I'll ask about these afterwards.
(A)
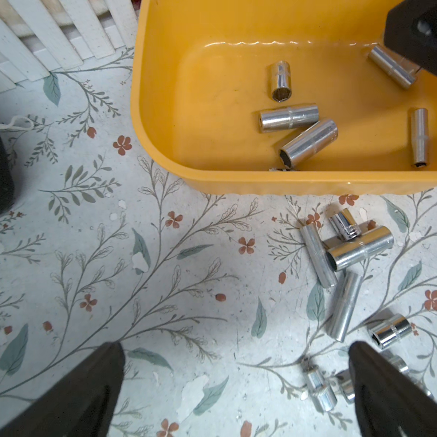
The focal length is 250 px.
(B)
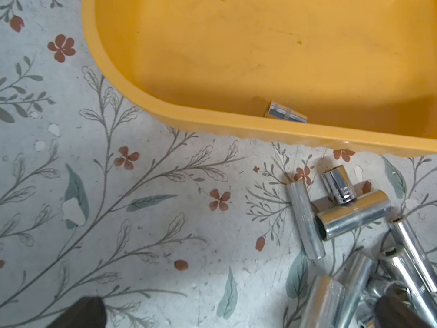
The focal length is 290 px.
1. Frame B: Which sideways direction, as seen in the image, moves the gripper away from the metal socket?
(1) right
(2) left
2
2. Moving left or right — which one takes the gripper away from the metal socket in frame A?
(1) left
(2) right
1
